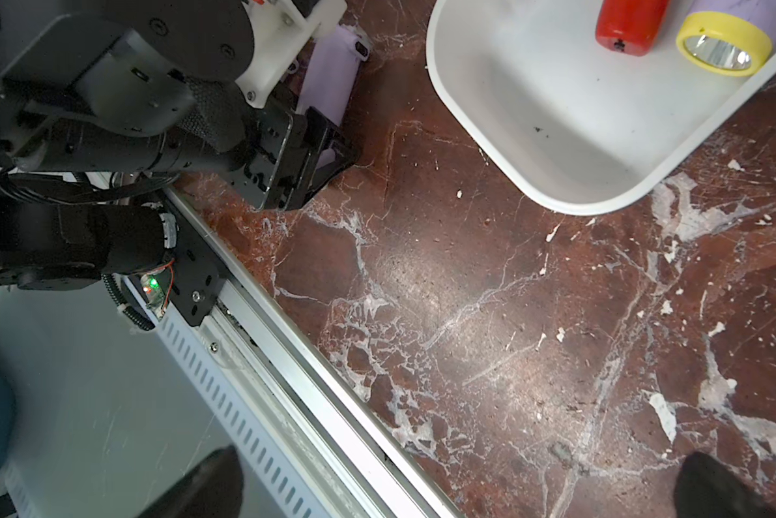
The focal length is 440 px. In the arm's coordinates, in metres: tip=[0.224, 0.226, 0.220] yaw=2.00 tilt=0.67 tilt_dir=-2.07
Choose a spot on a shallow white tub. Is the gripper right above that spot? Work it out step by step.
Shallow white tub: at (584, 119)
Where the gripper would land: (596, 318)
Error right in the picture ≈ -0.006 m
Error up in the picture ≈ 0.122 m
Picture right, in the arm's axes = (cos(yaw), sin(yaw)) = (cos(2.00), sin(2.00)) = (-0.416, 0.909)
Picture up, in the arm's axes = (-sin(yaw), cos(yaw)) = (-0.909, -0.416)
Move = error right × picture right + error up × picture up = -0.006 × (-0.416, 0.909) + 0.122 × (-0.909, -0.416) = (-0.108, -0.056) m
New position = tip + move = (0.224, 0.226) + (-0.108, -0.056) = (0.116, 0.170) m
Distance to move = √((-0.108)² + (-0.056)²) = 0.122 m
Lined up (within 0.02 m)? 0.122 ≥ 0.02, so no
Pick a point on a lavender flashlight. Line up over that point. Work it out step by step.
Lavender flashlight: at (732, 31)
Where the gripper would land: (596, 318)
Error right in the picture ≈ 0.073 m
Error up in the picture ≈ 0.143 m
Picture right, in the arm's axes = (cos(yaw), sin(yaw)) = (cos(2.00), sin(2.00)) = (-0.416, 0.909)
Picture up, in the arm's axes = (-sin(yaw), cos(yaw)) = (-0.909, -0.416)
Move = error right × picture right + error up × picture up = 0.073 × (-0.416, 0.909) + 0.143 × (-0.909, -0.416) = (-0.160, 0.007) m
New position = tip + move = (0.224, 0.226) + (-0.160, 0.007) = (0.064, 0.233) m
Distance to move = √((-0.160)² + 0.007²) = 0.160 m
Lined up before moving (within 0.02 m)? 0.160 ≥ 0.02, so no
